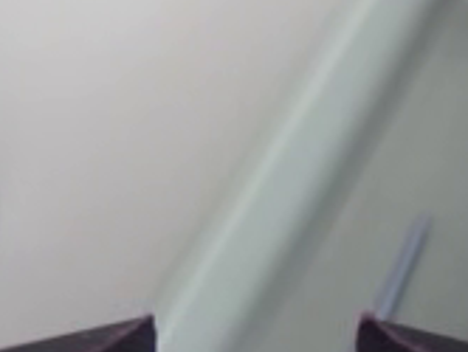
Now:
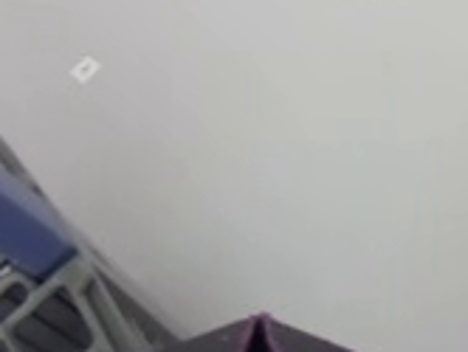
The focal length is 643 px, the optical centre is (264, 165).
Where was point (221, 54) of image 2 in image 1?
out of view
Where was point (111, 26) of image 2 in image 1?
out of view
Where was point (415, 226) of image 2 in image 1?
[55, 49]
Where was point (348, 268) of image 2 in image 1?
[9, 89]
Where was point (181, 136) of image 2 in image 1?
out of view
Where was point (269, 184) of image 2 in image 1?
out of view
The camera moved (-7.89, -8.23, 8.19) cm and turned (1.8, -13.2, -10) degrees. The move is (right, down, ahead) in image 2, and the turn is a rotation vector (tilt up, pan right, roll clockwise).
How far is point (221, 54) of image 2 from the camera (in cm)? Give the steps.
Same point in image 1: out of view, so can't triangulate
Depth by eye: about 33.0 cm
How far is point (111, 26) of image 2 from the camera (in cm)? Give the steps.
Same point in image 1: out of view, so can't triangulate
Depth by eye: about 38.0 cm
